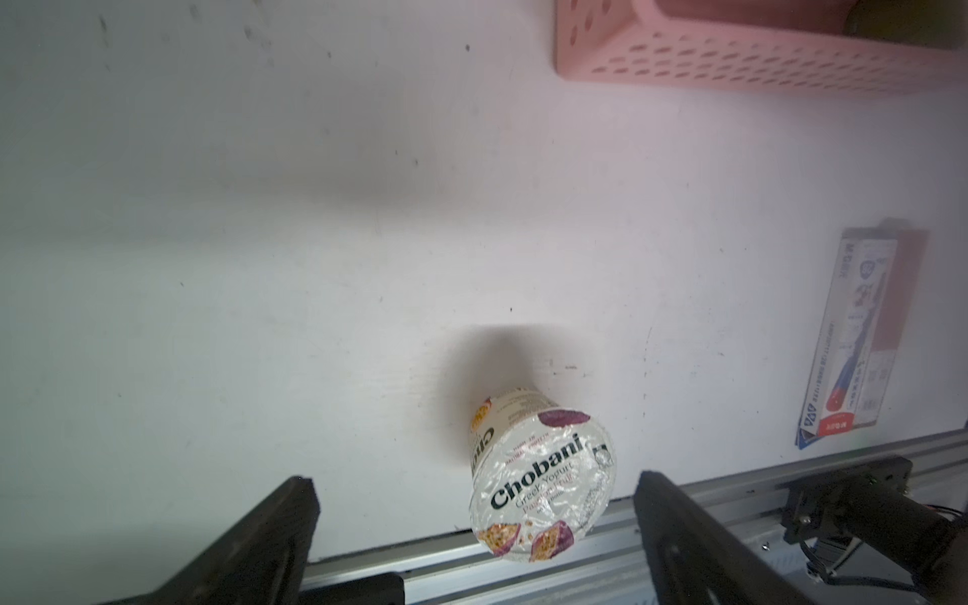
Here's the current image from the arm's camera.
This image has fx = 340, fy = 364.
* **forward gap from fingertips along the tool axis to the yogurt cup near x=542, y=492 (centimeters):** 6.9
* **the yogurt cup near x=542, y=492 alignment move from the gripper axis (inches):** right by 1.5, down by 3.9
